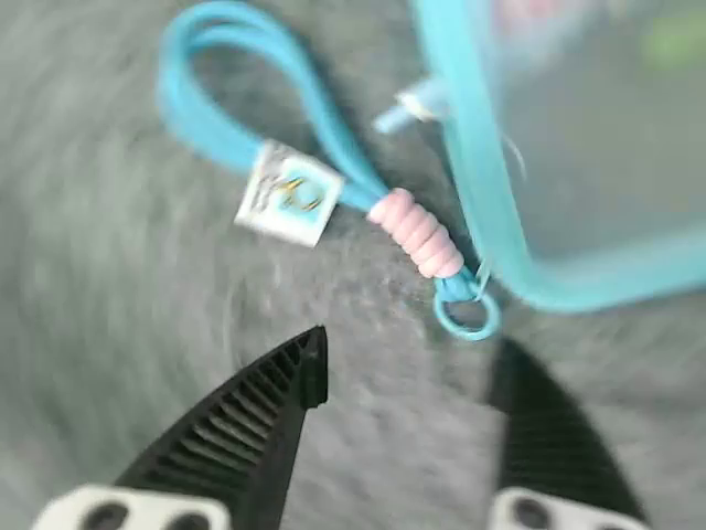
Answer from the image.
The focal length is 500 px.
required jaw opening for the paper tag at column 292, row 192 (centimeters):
3.1
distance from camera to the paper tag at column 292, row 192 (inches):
7.0
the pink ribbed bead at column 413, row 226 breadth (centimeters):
1.5
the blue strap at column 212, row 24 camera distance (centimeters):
18.3
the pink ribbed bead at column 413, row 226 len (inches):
1.4
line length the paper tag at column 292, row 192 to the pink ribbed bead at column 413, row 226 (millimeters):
45
